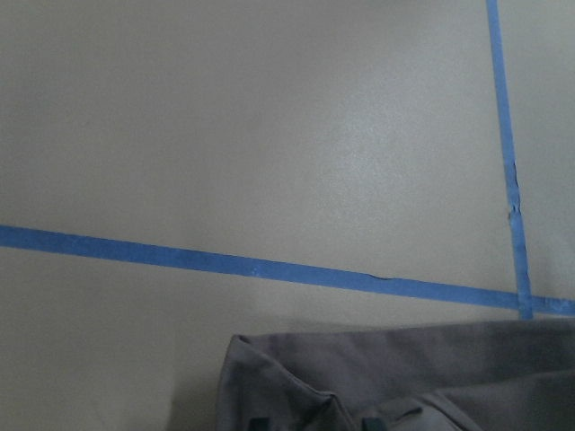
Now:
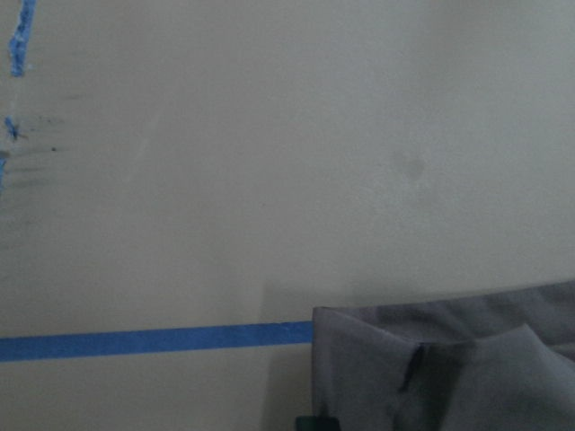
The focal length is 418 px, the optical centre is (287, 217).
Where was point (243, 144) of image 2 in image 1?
[86, 62]
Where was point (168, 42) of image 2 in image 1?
out of view
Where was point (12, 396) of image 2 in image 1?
out of view
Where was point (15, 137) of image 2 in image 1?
out of view
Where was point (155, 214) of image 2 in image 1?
out of view
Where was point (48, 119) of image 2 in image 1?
out of view
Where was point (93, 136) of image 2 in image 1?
out of view
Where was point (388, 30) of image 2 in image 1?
out of view
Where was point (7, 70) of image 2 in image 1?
out of view
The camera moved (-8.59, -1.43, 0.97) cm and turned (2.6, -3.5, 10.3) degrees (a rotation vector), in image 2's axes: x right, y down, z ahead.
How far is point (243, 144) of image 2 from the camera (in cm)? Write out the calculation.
Same point in image 1: (86, 62)
Lens distortion: small
Without the rotation = (86, 62) rotated by (-2.6, 3.5, -10.3) degrees = (97, 122)
Shift in x = 97 - 243 = -146 px
Pixels from centre = 97 - 287 = -190 px
Depth = (focal length * move right - pixels from centre * move ahead) / shift = (418 * (-8.59) - (-190) * 0.97) / (-146) = (-3590.62 - (-184.3)) / (-146) = -3406.32 / (-146) = 23.3 cm
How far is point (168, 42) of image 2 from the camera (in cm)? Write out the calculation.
Same point in image 1: out of view, so can't triangulate
Estimated depth: about 25.3 cm
